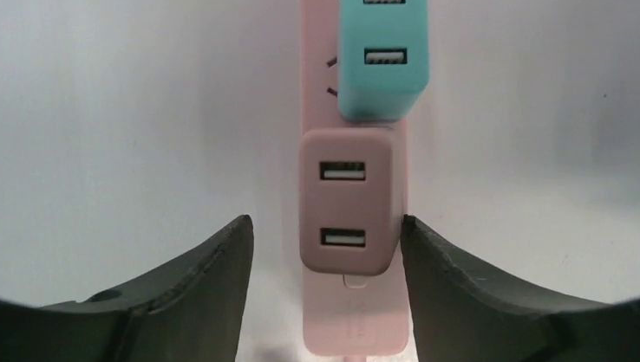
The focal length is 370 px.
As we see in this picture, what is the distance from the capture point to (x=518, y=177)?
178 mm

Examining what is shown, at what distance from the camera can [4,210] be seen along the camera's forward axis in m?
0.19

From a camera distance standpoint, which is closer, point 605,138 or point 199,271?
point 199,271

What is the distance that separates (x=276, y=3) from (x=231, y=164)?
8.3 cm

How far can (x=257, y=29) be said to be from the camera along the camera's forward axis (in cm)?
18.4

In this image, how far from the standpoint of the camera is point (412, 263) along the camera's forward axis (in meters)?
0.12

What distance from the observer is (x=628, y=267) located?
17.5cm

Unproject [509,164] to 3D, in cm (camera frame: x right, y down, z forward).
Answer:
(9.2, -0.8, 17.8)

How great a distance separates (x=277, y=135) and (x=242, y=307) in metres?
0.09

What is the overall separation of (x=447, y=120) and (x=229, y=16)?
0.12 meters

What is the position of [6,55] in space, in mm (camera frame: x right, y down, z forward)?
(-157, -63, 189)

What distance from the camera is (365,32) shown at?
0.351ft

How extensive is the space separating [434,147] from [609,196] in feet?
0.29

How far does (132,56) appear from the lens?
0.19 meters

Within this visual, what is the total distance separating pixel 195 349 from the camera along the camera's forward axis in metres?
0.08

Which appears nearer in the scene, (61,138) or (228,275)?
(228,275)

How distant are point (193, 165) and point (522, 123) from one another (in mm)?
162

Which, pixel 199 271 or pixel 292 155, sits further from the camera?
pixel 292 155

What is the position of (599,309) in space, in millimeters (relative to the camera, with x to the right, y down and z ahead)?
(32, 15, 42)

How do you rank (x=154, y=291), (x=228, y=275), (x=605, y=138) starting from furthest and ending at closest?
(x=605, y=138)
(x=228, y=275)
(x=154, y=291)

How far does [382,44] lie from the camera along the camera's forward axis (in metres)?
0.11

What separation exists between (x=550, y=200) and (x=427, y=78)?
115mm

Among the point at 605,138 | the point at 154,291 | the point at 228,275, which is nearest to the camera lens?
the point at 154,291
